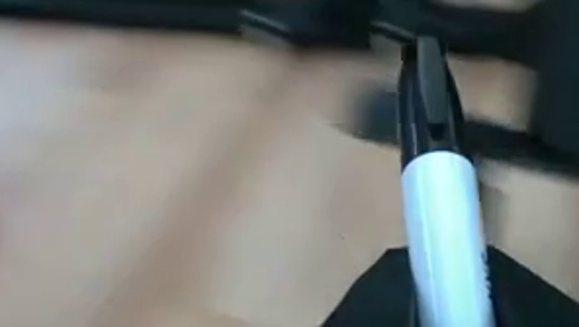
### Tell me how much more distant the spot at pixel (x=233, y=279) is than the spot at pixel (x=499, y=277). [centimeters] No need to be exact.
21 centimetres.

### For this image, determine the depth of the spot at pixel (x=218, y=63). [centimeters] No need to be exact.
50 centimetres.

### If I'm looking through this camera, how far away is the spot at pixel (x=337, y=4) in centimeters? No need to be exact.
51 centimetres.

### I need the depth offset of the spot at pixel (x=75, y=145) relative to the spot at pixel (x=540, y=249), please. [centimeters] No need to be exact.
11 centimetres.

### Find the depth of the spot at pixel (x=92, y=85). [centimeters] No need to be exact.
48 centimetres.

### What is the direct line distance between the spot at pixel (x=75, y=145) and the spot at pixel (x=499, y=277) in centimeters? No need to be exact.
36 centimetres.

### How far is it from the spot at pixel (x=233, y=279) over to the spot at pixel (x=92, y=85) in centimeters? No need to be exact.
24 centimetres.

